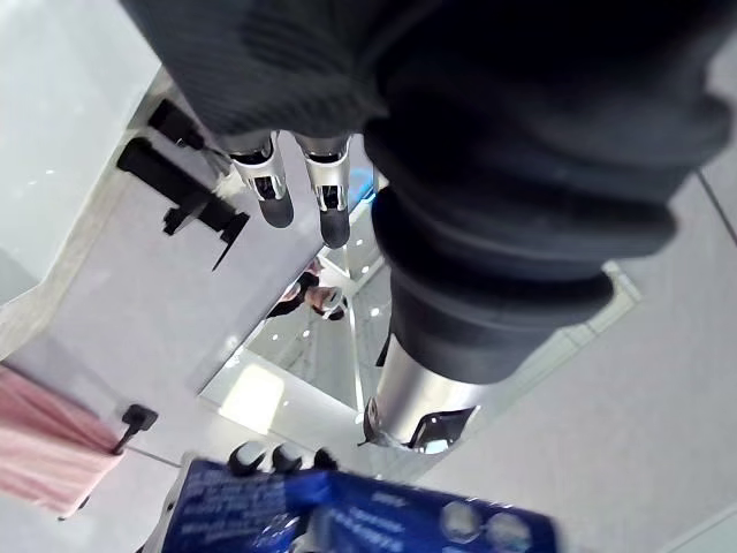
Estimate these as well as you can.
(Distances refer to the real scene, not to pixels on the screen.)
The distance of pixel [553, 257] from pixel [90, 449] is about 96.6 cm.
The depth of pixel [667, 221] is 6.4 cm.
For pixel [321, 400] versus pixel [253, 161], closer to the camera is pixel [253, 161].
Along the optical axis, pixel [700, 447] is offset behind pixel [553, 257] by 75.4 cm.
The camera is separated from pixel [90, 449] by 71.7 cm.
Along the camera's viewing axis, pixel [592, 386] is 77.8 cm out.
